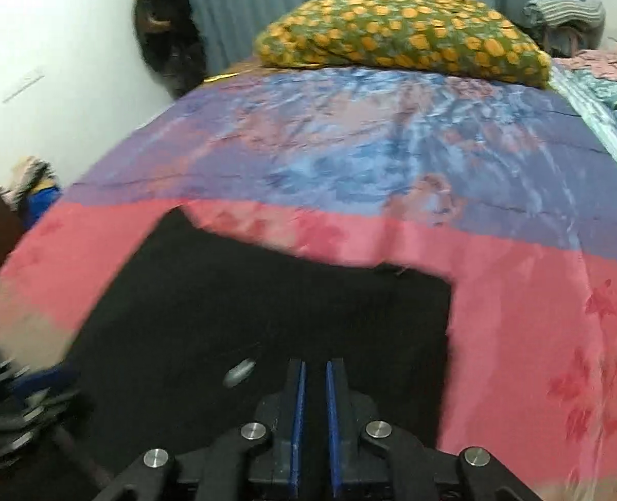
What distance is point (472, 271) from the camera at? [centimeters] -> About 26.0 cm
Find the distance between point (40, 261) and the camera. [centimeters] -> About 42.6 cm
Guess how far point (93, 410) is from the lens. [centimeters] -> About 19.7 cm
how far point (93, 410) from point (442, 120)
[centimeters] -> About 65.1 cm
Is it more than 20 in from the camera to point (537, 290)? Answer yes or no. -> No
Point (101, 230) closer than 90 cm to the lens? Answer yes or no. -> Yes
